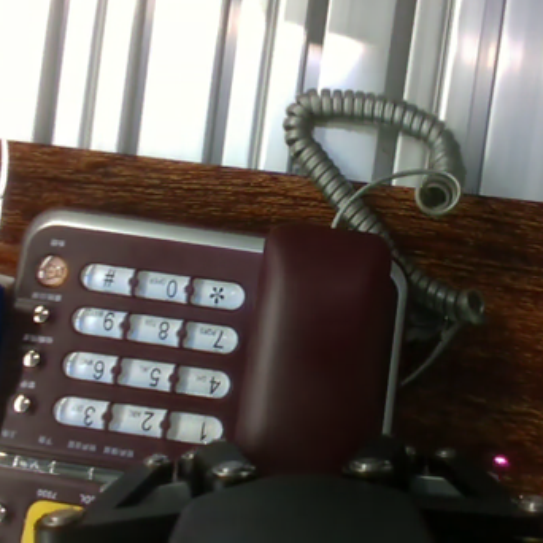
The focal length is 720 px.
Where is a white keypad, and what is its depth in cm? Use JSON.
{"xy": [143, 373], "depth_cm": 29.3}
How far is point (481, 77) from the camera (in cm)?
32.5
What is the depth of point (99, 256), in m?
0.30
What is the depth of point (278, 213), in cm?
32.6
